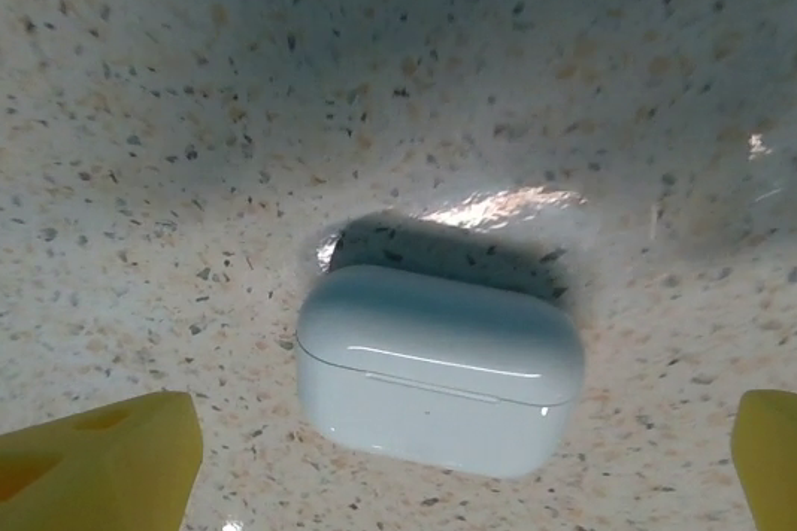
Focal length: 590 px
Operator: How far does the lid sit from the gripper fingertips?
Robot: 1.0 inches
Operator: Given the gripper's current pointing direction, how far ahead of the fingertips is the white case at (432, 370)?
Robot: 0.8 inches
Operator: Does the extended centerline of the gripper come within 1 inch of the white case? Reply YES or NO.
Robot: YES
